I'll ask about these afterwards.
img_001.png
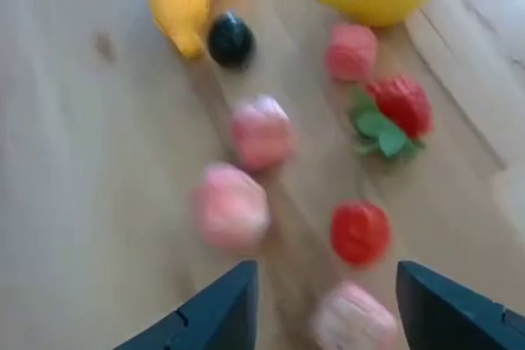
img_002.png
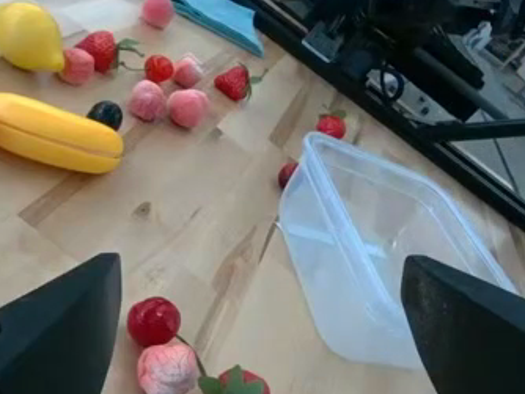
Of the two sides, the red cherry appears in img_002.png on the left.
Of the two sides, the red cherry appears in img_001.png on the right.
